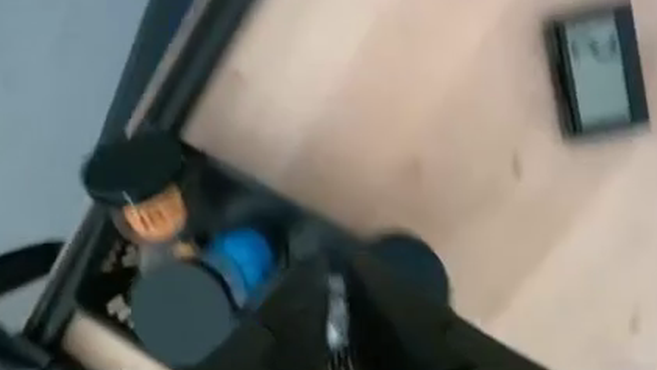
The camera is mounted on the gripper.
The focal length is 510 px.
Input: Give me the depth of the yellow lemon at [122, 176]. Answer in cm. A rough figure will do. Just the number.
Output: not in view
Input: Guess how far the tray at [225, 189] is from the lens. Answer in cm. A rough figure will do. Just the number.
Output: 27
